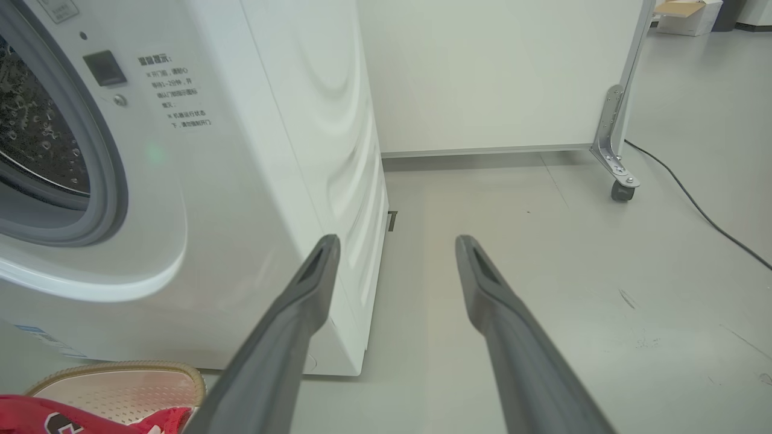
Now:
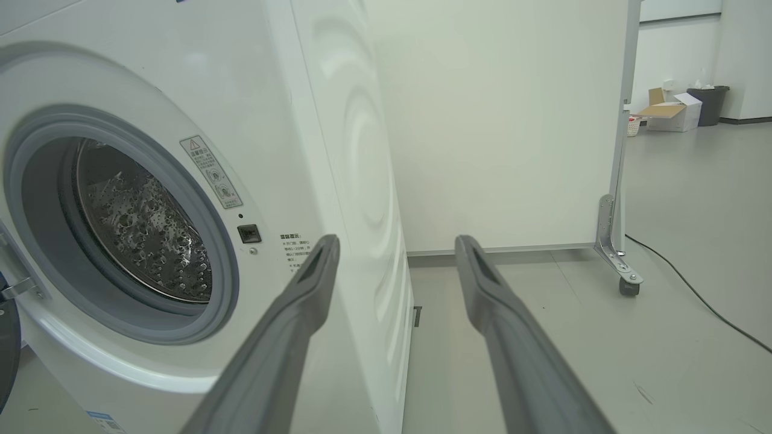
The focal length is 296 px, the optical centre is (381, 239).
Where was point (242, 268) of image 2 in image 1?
[115, 132]
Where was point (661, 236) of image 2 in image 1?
[661, 142]
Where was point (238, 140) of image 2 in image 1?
out of view
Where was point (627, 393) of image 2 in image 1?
[608, 300]
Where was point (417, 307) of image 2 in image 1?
[392, 212]
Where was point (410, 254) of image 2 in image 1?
[385, 155]
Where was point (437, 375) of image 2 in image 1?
[409, 282]
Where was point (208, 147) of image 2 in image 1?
out of view
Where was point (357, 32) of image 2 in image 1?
out of view
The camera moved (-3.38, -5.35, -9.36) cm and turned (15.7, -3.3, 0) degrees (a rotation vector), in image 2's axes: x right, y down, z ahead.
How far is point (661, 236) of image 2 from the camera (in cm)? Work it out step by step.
In image 1: (661, 142)
Lens distortion: too large to triangulate
Depth by eye: about 100.2 cm
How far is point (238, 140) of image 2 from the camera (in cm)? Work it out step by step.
In image 1: out of view, so can't triangulate
Depth by eye: about 26.5 cm
